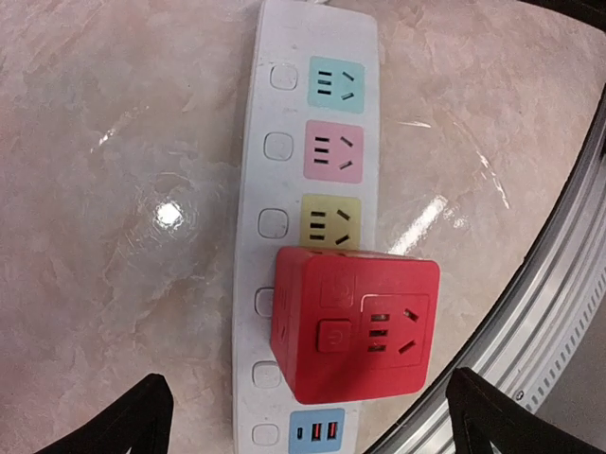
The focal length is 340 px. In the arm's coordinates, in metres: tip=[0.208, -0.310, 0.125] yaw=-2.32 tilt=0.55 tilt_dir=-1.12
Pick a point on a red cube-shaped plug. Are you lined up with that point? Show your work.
Red cube-shaped plug: at (354, 319)
Where the gripper would land: (295, 369)
Error right in the image ≈ 0.023 m
Error up in the image ≈ 0.018 m
Image right, in the arm's axes = (cos(yaw), sin(yaw)) = (cos(-2.32), sin(-2.32)) = (-0.681, -0.732)
Image up, in the arm's axes = (-sin(yaw), cos(yaw)) = (0.732, -0.681)
Move = error right × image right + error up × image up = 0.023 × (-0.681, -0.732) + 0.018 × (0.732, -0.681) = (-0.002, -0.029) m
Goal = tip + move = (0.208, -0.310) + (-0.002, -0.029) = (0.206, -0.339) m
Distance to move = √((-0.002)² + (-0.029)²) = 0.029 m
Lined up (within 0.02 m)? 0.029 ≥ 0.02, so no
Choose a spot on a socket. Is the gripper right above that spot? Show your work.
Socket: at (333, 144)
Where the gripper would land: (295, 369)
Error right in the image ≈ 0.034 m
Error up in the image ≈ 0.101 m
Image right, in the arm's axes = (cos(yaw), sin(yaw)) = (cos(-2.32), sin(-2.32)) = (-0.681, -0.732)
Image up, in the arm's axes = (-sin(yaw), cos(yaw)) = (0.732, -0.681)
Move = error right × image right + error up × image up = 0.034 × (-0.681, -0.732) + 0.101 × (0.732, -0.681) = (0.051, -0.094) m
Goal = tip + move = (0.208, -0.310) + (0.051, -0.094) = (0.259, -0.404) m
Distance to move = √(0.051² + (-0.094)²) = 0.107 m
Lined up (within 0.02 m)? 0.107 ≥ 0.02, so no
